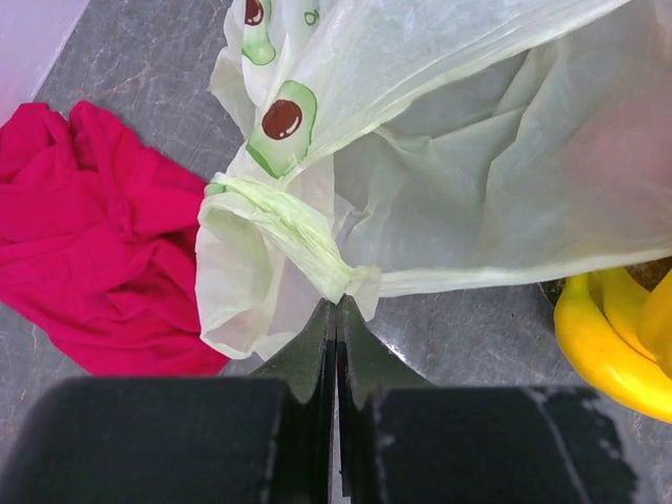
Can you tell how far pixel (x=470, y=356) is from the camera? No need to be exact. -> 0.35 meters.
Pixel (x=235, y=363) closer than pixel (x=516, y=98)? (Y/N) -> N.
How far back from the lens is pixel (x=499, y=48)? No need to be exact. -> 0.16 meters.
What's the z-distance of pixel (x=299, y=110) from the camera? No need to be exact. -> 0.17 meters.
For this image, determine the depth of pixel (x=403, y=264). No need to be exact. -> 0.36 meters.
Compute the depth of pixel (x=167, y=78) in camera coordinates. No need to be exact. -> 0.40 meters.
